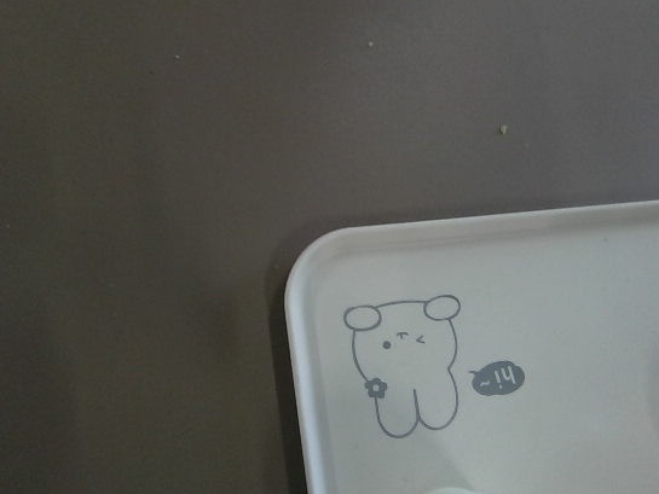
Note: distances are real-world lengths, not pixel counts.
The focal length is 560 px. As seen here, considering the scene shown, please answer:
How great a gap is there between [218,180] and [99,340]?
9.0cm

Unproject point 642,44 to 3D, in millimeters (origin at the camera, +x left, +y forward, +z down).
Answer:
(-184, 333, -119)

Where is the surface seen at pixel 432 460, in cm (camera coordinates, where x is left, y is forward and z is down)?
(-4.9, 26.8, 10.2)

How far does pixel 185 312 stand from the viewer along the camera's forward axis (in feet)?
0.837

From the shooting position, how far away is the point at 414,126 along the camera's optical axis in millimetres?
294

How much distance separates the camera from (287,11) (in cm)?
28.8

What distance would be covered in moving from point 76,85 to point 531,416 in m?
0.271

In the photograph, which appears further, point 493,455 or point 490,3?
point 490,3

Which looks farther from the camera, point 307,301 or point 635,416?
point 635,416

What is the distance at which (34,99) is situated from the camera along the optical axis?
10.02 inches

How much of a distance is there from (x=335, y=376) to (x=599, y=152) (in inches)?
7.57

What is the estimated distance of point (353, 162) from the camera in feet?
0.930

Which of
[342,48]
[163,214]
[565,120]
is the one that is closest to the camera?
[163,214]

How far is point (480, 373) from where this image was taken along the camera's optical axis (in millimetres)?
280

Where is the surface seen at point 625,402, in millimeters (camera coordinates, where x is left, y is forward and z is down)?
(-154, 294, 81)

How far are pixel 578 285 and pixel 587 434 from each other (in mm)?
76

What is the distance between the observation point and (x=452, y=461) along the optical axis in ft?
0.887

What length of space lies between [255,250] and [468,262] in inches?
4.25

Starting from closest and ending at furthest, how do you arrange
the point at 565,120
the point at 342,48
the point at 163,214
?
the point at 163,214 → the point at 342,48 → the point at 565,120

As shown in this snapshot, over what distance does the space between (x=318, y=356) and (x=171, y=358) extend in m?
0.067

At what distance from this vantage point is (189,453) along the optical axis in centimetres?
24.6

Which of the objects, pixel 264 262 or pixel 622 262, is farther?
pixel 622 262

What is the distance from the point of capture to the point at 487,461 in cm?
27.4
